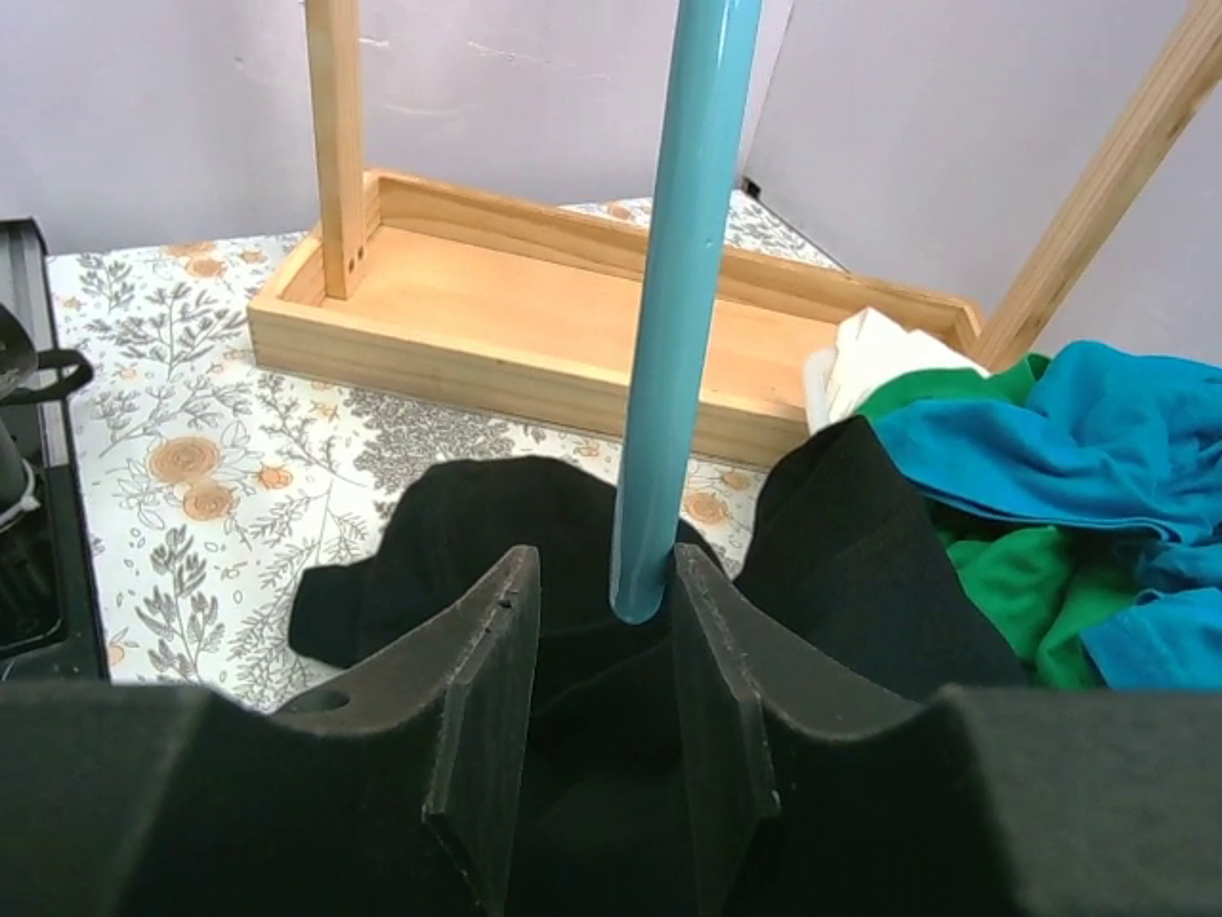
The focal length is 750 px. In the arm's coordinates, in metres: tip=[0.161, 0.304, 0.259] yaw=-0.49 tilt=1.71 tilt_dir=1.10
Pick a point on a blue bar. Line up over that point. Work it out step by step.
Blue bar: at (715, 37)
Going straight down, the gripper lands at: (604, 563)
Error right in the image ~ 0.000 m
Error up in the image ~ 0.021 m
Image right, in the arm's axes = (cos(yaw), sin(yaw)) = (cos(-0.49), sin(-0.49)) = (0.882, -0.471)
Image up, in the arm's axes = (-sin(yaw), cos(yaw)) = (0.471, 0.882)
Move = error right * image right + error up * image up = 0.000 * (0.882, -0.471) + 0.021 * (0.471, 0.882) = (0.010, 0.019) m
New position = tip + move = (0.161, 0.304) + (0.010, 0.019) = (0.171, 0.323) m
Length of the move = sqrt(0.010**2 + 0.019**2) = 0.021 m
Lined up already (within 0.02 m)? 0.021 >= 0.02, so no
